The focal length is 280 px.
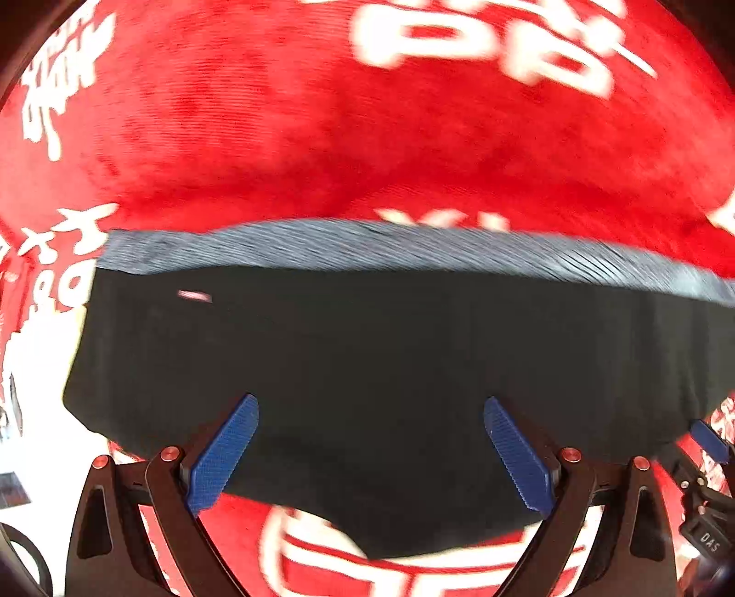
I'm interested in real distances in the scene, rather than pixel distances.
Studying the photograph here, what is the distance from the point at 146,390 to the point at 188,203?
16.0 centimetres

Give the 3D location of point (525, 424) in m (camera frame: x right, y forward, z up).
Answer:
(0.051, 0.076, -0.037)

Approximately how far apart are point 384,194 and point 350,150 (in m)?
0.04

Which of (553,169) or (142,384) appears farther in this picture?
(142,384)

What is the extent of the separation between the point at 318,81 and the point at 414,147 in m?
0.06

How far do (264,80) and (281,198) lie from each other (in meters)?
0.08

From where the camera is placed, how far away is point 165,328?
19.2 centimetres

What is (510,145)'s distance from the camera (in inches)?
4.61

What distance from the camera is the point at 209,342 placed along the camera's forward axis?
18.7cm

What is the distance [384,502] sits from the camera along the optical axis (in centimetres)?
15.1

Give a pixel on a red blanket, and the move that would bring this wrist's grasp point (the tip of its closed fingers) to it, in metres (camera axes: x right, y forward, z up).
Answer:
[321, 137], offset (-0.024, -0.006, 0.123)

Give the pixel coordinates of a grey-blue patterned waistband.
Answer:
(367,245)

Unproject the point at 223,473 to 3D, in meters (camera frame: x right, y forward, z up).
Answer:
(-0.049, 0.075, -0.055)

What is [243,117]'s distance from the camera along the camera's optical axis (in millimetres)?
107

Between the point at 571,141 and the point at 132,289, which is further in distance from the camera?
the point at 132,289

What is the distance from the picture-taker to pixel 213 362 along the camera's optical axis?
0.18 m

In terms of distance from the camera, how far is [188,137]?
0.11 m

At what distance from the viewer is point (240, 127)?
0.369 feet

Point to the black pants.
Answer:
[367, 358]

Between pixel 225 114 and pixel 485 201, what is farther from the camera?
pixel 485 201
